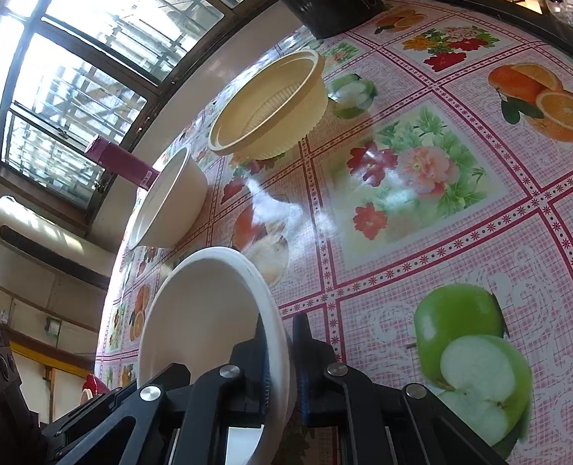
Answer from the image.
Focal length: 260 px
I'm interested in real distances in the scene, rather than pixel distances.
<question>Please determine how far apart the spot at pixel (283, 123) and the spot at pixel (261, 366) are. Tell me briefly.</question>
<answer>175 mm or so.</answer>
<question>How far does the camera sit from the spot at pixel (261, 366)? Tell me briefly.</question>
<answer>Roughly 80 mm from the viewpoint.</answer>
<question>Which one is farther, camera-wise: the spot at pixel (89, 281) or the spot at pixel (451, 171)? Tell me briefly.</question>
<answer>the spot at pixel (89, 281)</answer>
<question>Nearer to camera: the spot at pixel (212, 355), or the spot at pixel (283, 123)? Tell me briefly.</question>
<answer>The spot at pixel (212, 355).</answer>
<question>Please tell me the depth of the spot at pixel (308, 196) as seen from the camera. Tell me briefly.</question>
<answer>Roughly 187 mm.</answer>
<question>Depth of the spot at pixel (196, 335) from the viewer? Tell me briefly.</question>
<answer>Approximately 157 mm.</answer>
